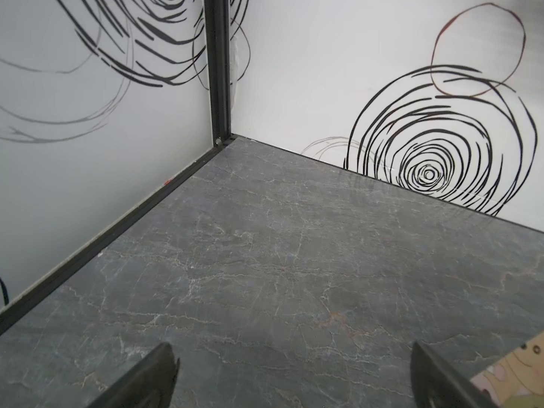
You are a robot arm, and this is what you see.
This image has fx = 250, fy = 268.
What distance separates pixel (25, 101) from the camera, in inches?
About 10 in
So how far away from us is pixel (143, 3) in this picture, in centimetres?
About 34 cm
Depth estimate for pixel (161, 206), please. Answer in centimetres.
About 35 cm
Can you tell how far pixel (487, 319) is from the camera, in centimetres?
About 26 cm
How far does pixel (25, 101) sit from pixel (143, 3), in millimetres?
About 178 mm
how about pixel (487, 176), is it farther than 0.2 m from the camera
Yep
